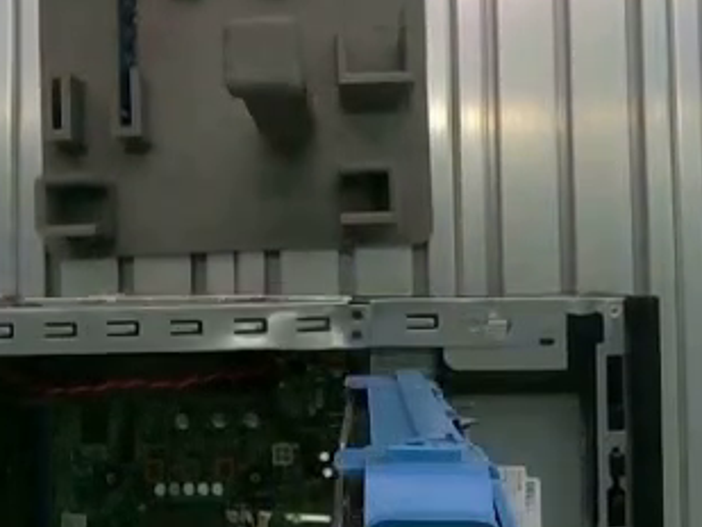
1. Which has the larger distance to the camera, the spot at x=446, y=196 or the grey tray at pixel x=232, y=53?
The spot at x=446, y=196
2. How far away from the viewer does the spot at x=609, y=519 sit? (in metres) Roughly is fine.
0.32 m
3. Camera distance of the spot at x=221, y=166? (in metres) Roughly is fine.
0.48 m
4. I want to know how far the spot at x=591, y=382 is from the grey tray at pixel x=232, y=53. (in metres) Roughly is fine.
0.18 m
